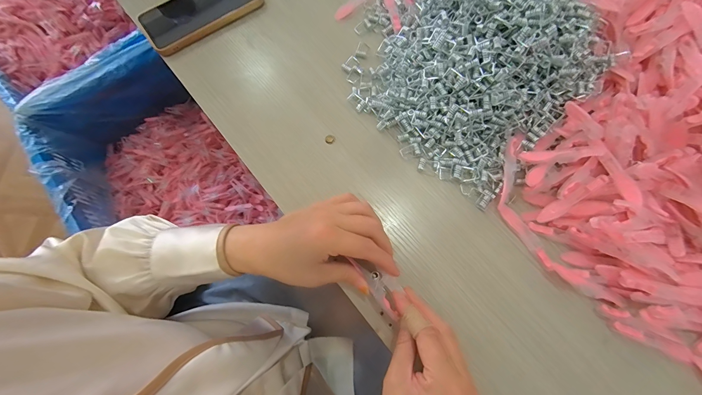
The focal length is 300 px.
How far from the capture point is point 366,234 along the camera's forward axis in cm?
27.4

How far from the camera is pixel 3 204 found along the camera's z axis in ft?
3.555

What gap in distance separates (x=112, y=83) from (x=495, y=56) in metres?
0.941

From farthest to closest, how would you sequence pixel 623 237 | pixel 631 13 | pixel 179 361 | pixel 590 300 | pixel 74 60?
pixel 74 60, pixel 631 13, pixel 590 300, pixel 623 237, pixel 179 361

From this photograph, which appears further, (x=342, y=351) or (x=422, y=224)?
(x=342, y=351)

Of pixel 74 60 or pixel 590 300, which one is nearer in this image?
pixel 590 300

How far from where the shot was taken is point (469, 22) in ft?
1.072

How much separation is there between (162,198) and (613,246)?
973 millimetres

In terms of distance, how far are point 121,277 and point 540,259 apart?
0.412 metres

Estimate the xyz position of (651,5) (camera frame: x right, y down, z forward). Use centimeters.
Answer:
(34.4, -21.9, 34.2)

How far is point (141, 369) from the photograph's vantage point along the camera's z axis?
20.1cm

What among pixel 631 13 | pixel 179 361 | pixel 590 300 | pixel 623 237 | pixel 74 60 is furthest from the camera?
pixel 74 60

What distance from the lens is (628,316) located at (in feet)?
0.926

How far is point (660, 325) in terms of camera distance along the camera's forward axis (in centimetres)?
27.6

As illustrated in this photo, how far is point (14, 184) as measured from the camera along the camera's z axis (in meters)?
1.083

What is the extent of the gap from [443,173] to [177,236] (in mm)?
286

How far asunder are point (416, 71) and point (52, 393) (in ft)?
1.294

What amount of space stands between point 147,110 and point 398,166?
924mm

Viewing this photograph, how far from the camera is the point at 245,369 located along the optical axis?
25.8cm

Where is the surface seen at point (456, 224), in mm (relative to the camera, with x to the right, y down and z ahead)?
(113, 29, 320)

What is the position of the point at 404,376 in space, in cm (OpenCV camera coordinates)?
(4.2, 14.1, 23.5)

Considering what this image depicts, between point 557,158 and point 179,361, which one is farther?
point 557,158

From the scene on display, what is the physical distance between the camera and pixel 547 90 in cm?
32.6
